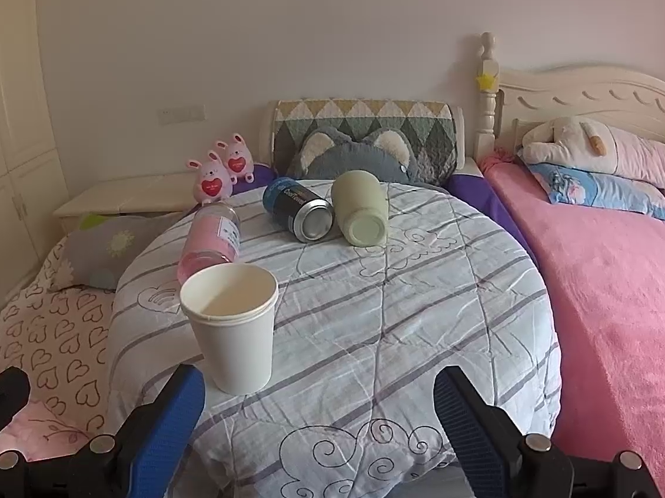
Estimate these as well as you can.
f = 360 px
Operator: If two balls were rolled at equal speed straight from the camera, one to the pink bottle at 211,241 and one to the white paper cup, which object would be hit first, the pink bottle at 211,241 or the white paper cup? Return JSON.
Robot: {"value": "the white paper cup"}
Operator: Dragging the white paper cup to the left in the image: toward the centre or away from the centre? Return JSON.
Robot: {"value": "away from the centre"}
